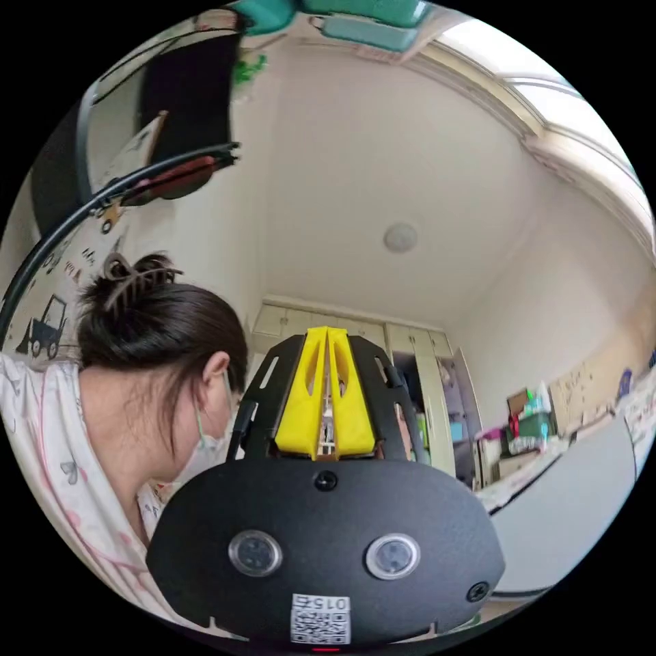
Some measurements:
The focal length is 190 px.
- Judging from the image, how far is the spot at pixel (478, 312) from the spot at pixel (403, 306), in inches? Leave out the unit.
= 68.2
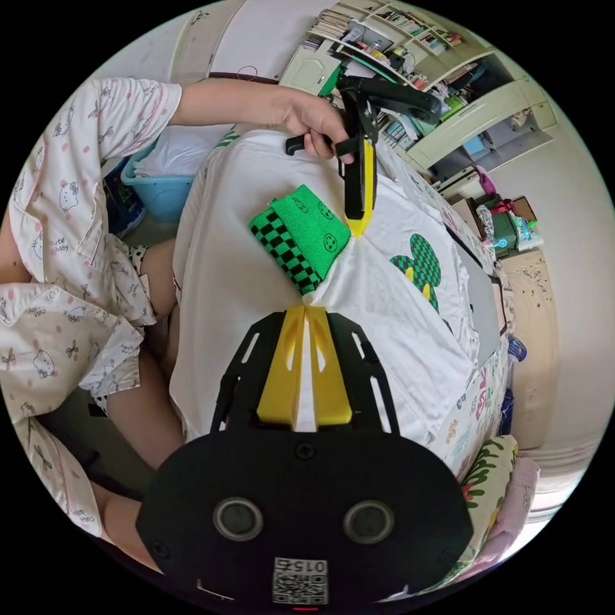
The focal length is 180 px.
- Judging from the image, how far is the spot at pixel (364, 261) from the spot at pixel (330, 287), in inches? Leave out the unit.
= 3.8
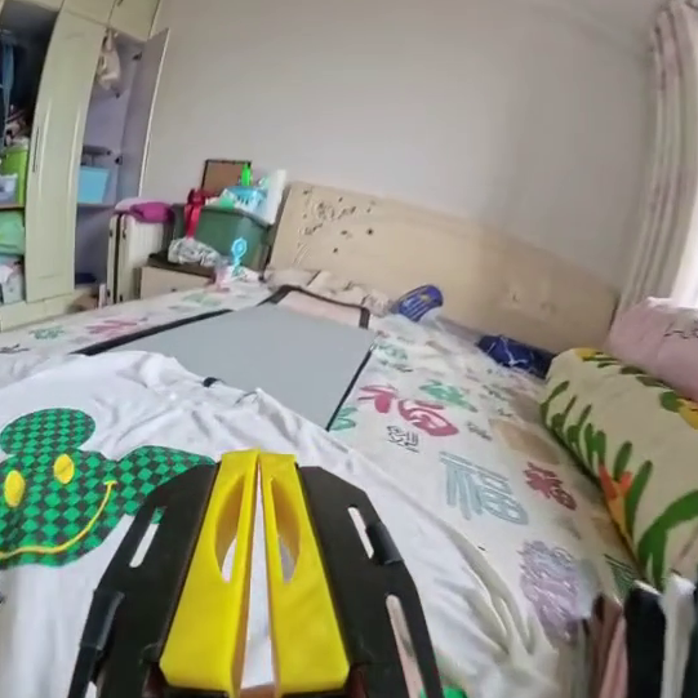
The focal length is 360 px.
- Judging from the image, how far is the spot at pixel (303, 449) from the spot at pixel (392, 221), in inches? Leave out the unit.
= 97.8
